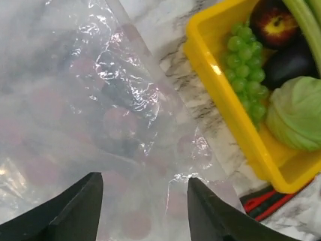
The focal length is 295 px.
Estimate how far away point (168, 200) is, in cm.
38.0
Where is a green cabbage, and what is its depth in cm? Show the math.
Pixel: (309, 112)
Opposite edges: (299, 149), (318, 79)
Apparent span = sqrt((318 - 299)^2 + (149 - 79)^2) = 73 px
Actual span ≈ 9.0 cm
Depth = focal length * actual span / apparent span = 295 * 9.0 / 73 = 36.4 cm
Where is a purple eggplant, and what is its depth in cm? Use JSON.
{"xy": [290, 63], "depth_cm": 39.7}
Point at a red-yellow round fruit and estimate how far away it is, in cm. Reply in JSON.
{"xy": [272, 20], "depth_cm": 37.6}
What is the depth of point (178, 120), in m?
0.394
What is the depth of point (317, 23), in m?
0.355
